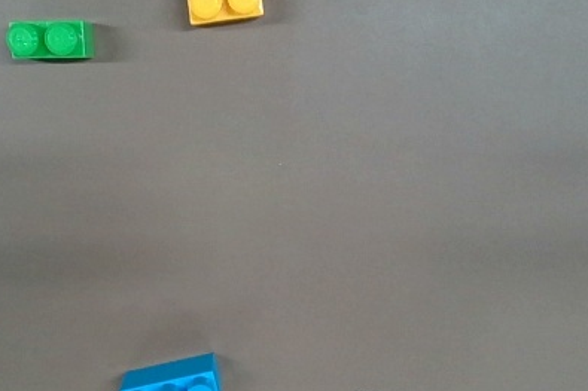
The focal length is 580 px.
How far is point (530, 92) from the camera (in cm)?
53.5
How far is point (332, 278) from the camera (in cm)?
57.2
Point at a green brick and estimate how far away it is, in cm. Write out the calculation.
Location: (30, 39)
Edges: (6, 39), (93, 39)
Span in pixels = 93 - 6 = 87 px
Actual span ~ 7.0 cm
Depth = focal length * actual span / span in pixels = 580 * 7.0 / 87 = 46.7 cm
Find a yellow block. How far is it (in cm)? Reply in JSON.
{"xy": [225, 2], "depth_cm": 48.6}
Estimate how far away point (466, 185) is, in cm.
55.3
